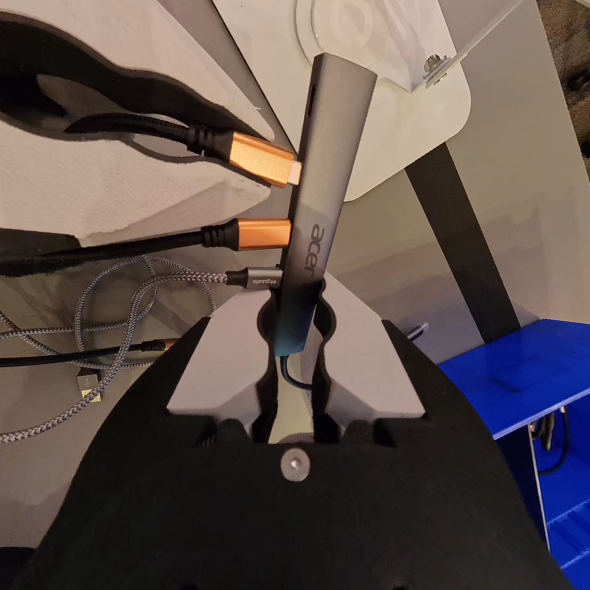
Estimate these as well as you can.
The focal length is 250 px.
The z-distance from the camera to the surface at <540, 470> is 30cm.
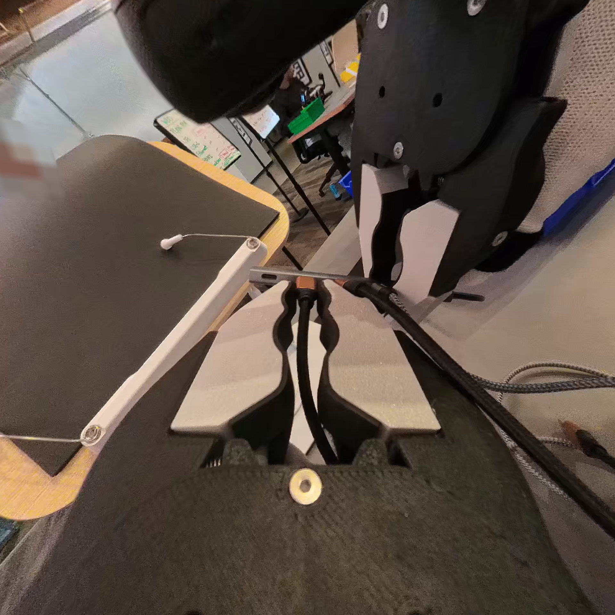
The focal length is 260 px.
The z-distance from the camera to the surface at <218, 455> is 6cm.
